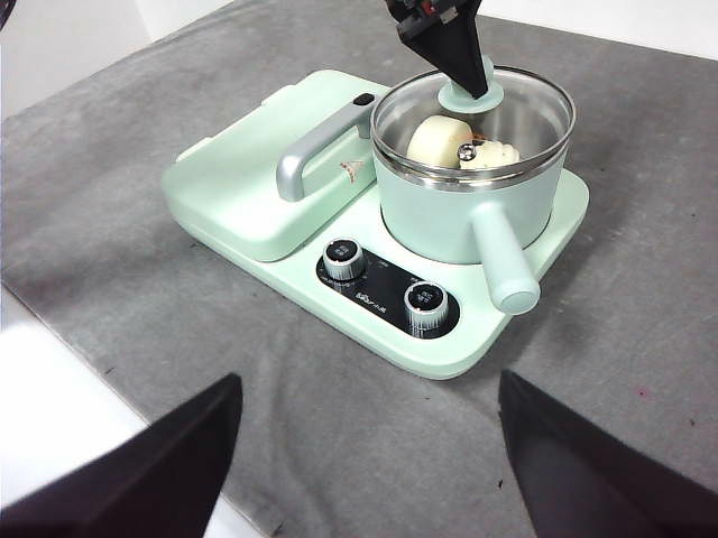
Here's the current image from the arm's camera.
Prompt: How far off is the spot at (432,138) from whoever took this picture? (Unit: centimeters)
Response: 40.3cm, roughly.

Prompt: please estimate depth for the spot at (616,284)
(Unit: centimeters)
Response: Approximately 45.5cm.

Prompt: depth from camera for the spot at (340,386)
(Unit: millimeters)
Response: The camera is 420mm from the spot at (340,386).

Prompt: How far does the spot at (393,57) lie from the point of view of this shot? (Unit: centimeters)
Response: 77.7cm.

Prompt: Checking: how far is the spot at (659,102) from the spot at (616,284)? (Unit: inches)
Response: It's about 12.0in.

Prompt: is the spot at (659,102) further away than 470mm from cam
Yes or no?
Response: yes

